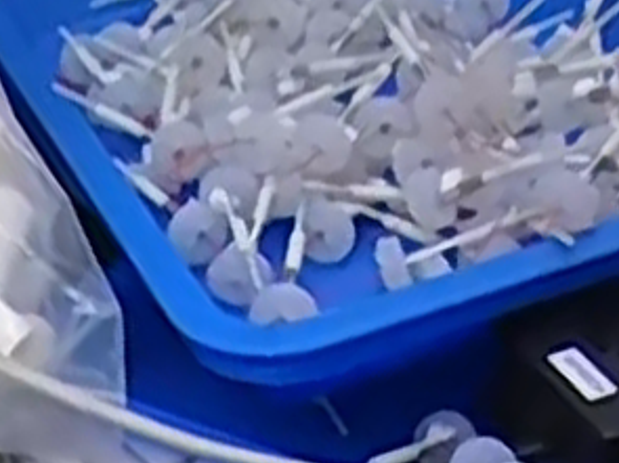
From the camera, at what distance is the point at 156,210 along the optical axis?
0.504 metres

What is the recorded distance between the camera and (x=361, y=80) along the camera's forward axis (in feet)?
1.682

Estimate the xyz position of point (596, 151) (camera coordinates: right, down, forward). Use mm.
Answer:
(92, -25, 458)

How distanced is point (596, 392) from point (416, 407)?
72 millimetres

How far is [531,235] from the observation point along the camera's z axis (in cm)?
46.6

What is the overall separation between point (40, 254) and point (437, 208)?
129 mm

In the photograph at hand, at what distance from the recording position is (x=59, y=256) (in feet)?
1.435

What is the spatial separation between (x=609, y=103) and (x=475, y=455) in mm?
142

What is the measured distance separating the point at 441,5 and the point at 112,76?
0.463 ft

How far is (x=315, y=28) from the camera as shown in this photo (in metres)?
0.569

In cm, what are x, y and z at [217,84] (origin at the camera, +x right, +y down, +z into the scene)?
(-3.4, -5.5, 54.3)

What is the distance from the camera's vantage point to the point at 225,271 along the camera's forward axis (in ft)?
1.554

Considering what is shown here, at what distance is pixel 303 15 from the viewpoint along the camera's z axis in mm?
578

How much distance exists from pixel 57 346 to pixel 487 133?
0.167 metres

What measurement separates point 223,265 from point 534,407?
112 mm

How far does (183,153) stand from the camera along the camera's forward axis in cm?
51.9

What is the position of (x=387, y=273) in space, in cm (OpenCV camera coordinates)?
(2.6, 1.4, 47.5)

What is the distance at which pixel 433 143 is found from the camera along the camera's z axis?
0.489m
